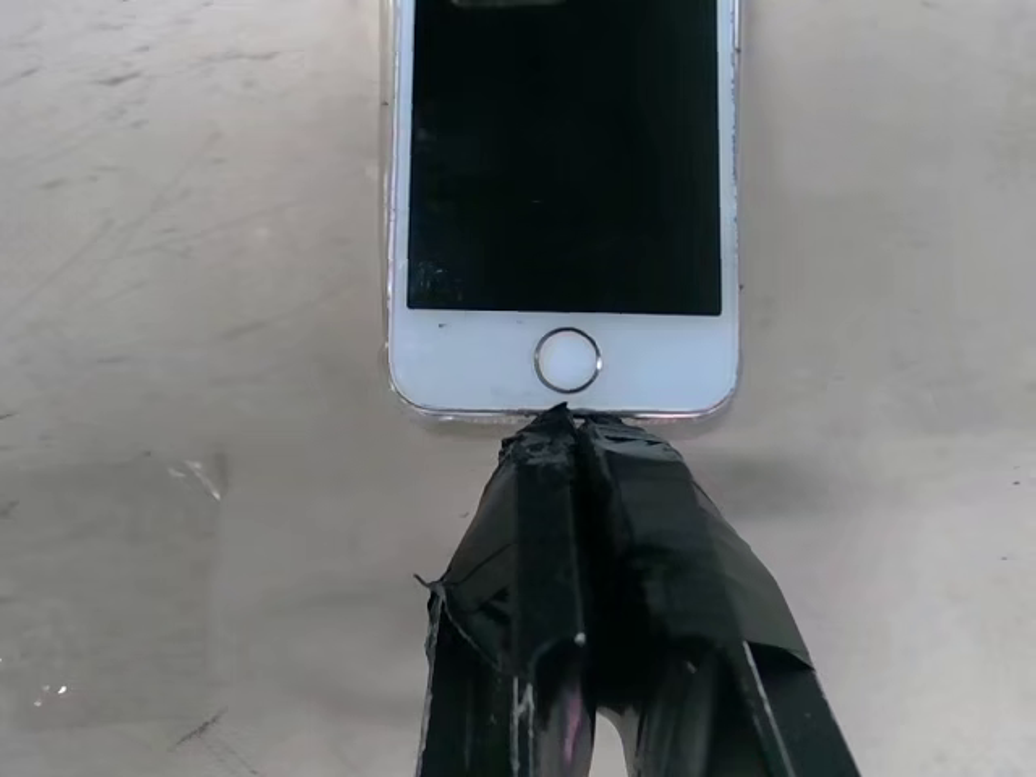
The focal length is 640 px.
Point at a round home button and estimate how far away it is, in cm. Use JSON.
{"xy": [567, 360], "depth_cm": 10.6}
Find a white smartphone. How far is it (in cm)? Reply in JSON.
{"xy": [562, 174], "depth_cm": 10.5}
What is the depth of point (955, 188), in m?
0.119
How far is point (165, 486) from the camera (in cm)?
10.8
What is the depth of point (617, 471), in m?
0.074
